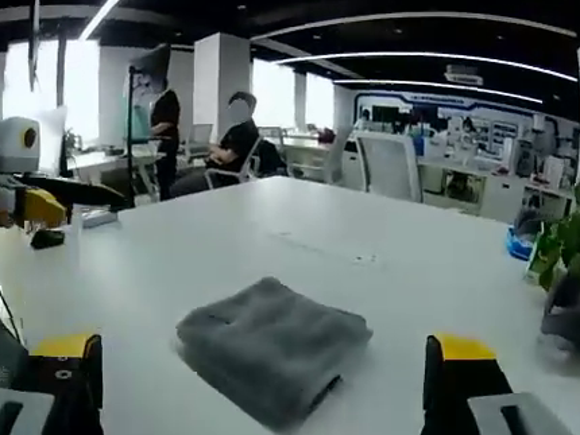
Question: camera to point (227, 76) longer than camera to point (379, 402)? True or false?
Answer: True.

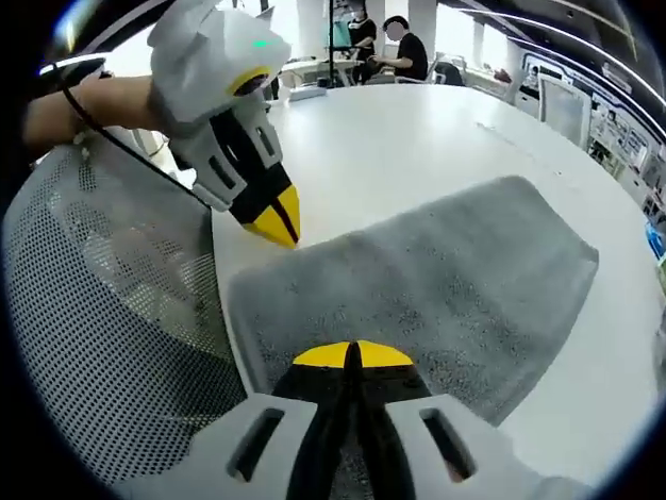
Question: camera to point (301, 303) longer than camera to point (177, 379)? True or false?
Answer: True.

